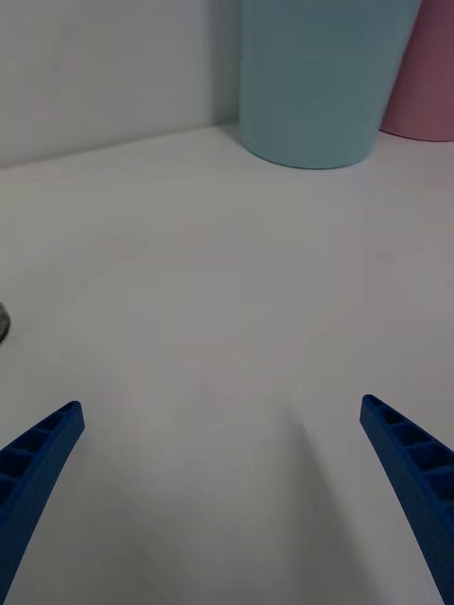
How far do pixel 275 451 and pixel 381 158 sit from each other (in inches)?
13.66

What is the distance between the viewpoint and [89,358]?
20.6 cm

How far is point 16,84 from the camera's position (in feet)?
1.084

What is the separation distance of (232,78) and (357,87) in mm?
162

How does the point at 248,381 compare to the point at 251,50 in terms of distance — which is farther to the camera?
the point at 251,50

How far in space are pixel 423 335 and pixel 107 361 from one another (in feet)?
0.578

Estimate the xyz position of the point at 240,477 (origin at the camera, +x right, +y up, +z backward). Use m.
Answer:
(0.006, -0.072, -0.153)

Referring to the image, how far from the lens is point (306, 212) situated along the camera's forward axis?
1.027 feet

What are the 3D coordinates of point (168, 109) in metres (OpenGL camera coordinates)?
(-0.062, 0.215, -0.406)

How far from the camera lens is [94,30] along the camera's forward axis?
330 mm

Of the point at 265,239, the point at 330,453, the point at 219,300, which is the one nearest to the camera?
the point at 330,453

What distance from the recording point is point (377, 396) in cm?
17.8

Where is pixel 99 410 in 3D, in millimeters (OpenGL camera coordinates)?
(-61, -52, -181)

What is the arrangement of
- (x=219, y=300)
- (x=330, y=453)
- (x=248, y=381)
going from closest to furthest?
1. (x=330, y=453)
2. (x=248, y=381)
3. (x=219, y=300)

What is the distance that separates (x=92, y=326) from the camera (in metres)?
0.224

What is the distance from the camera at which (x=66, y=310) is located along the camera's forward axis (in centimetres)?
23.5

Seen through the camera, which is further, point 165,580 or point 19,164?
point 19,164

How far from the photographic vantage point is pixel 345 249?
0.273 meters

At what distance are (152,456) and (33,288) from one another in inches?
6.02

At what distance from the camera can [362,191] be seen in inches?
13.32

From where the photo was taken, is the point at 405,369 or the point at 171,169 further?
the point at 171,169

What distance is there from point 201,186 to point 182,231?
7.3 centimetres

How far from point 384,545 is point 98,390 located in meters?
0.141
